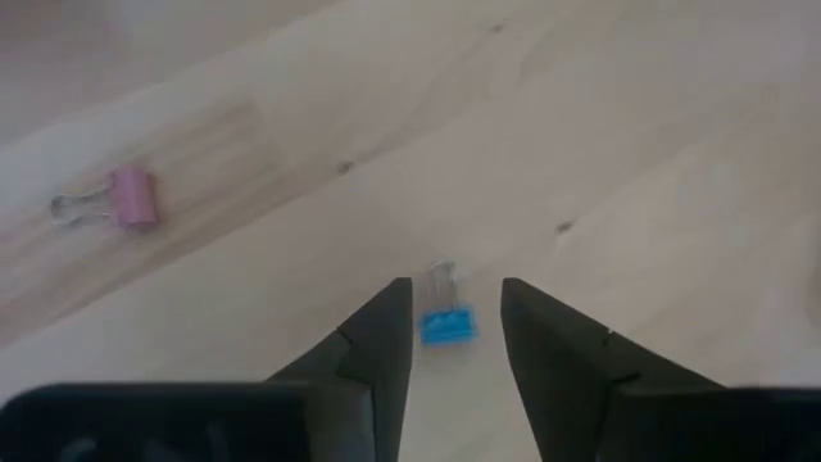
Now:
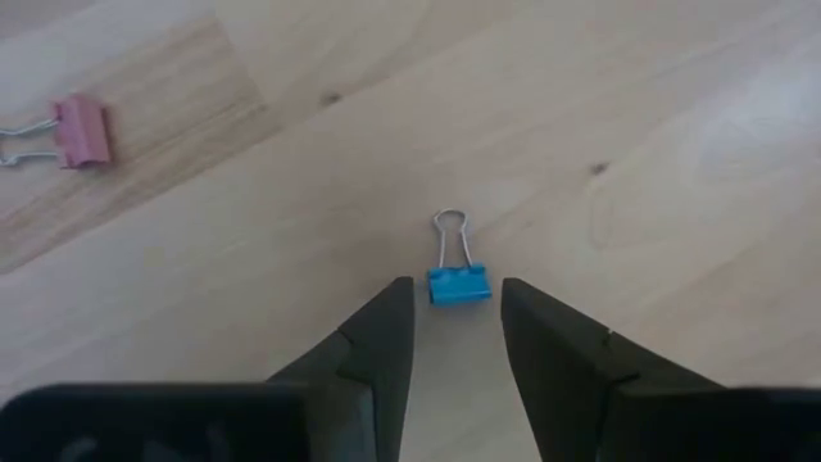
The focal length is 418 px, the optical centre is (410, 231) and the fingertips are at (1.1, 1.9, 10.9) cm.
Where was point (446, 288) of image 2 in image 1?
[438, 329]
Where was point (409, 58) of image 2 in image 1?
[412, 132]
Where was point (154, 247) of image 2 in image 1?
[190, 293]
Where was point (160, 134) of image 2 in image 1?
[198, 197]
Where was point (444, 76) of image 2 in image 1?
[441, 147]
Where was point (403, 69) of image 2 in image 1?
[407, 142]
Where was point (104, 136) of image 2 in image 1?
[150, 199]
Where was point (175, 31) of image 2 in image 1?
[213, 109]
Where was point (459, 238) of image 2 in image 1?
[450, 285]
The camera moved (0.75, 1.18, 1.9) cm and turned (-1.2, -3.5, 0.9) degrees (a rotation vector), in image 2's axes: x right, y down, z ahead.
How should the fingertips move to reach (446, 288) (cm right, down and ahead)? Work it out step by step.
Same point in image 1: (438, 329)
Lens distortion: small
Corrected for the turn = (438, 329) rotated by (1.2, 3.5, -0.9) degrees = (465, 320)
Shift in y = 320 - 288 = 32 px
Pixels from centre = 320 - 231 = 89 px
Depth = (focal length * move down - pixels from centre * move ahead) / shift = (418 * 1.18 - 89 * 1.9) / 32 = (493.24 - 169.1) / 32 = 324.14 / 32 = 10.1 cm
Right of the camera = (x - centre x) * depth / focal length = (446 - 410) * 10.1 / 418 = 0.9 cm
Down from the camera = (y - centre y) * depth / focal length = (288 - 231) * 10.1 / 418 = 1.4 cm
From the fingertips = (right, down, depth) - fingertips = (0.9, 1.4, 10.1) - (1.1, 1.9, 10.9) = (-0.2, -0.5, -0.8) cm
Between the fingers? yes
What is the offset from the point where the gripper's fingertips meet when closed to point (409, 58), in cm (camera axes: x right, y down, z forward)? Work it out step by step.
Same point in image 1: (412, 132)
Lens distortion: small
Corrected for the turn = (412, 132) rotated by (1.2, 3.5, -0.9) degrees = (436, 122)
Shift in y = 122 - 58 = 64 px
Pixels from centre = 122 - 231 = -109 px
Depth = (focal length * move down - pixels from centre * move ahead) / shift = (418 * 1.18 - (-109) * 1.9) / 64 = (493.24 - (-207.1)) / 64 = 700.34 / 64 = 10.9 cm
Right of the camera = (x - centre x) * depth / focal length = (409 - 410) * 10.9 / 418 = 0.0 cm
Down from the camera = (y - centre y) * depth / focal length = (58 - 231) * 10.9 / 418 = -4.5 cm
From the fingertips = (right, down, depth) - fingertips = (0.0, -4.5, 10.9) - (1.1, 1.9, 10.9) = (-1.1, -6.4, 0.0) cm
Between the fingers? no
